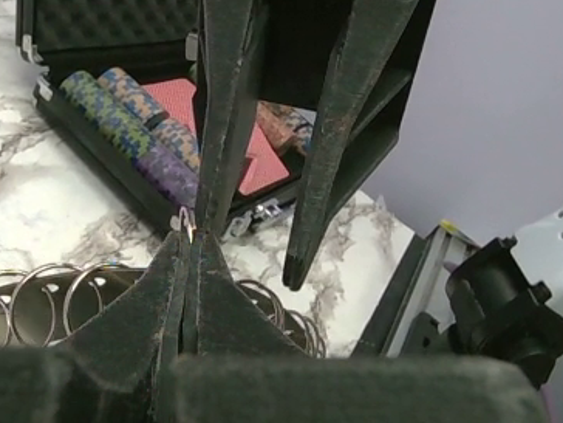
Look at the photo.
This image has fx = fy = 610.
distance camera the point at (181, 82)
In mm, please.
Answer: 651 mm
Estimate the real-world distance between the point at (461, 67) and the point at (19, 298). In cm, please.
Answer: 54.4 cm
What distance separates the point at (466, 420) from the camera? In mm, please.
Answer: 33 mm
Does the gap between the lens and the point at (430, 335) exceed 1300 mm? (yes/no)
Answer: No
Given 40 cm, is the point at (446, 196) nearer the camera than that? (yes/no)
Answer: No
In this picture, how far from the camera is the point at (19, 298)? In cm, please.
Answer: 36.4 cm
